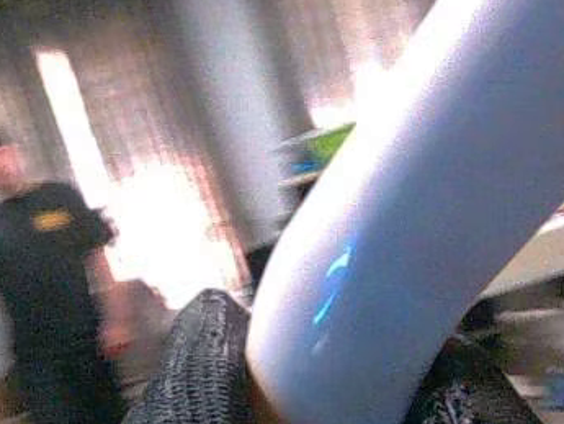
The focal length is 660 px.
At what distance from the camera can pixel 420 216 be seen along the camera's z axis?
2.77 inches

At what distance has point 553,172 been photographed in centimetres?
7.1

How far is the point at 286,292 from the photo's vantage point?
0.075 metres

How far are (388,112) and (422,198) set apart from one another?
0.036 feet

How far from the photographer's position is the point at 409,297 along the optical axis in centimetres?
7.0

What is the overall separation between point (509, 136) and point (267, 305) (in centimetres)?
3.2

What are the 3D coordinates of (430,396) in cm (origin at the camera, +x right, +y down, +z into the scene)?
(1.6, 2.0, 7.2)

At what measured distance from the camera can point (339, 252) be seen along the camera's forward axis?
72 millimetres

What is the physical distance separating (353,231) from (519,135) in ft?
0.064

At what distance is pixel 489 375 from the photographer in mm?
76

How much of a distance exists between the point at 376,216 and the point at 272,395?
23 mm

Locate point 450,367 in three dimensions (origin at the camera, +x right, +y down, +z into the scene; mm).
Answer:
(19, 18, 75)

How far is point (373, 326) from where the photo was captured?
70 millimetres

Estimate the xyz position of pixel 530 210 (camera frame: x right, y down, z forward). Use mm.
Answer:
(26, 0, 72)

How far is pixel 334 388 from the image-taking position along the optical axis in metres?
0.071

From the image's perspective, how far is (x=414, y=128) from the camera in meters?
0.072

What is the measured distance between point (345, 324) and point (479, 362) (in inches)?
0.74
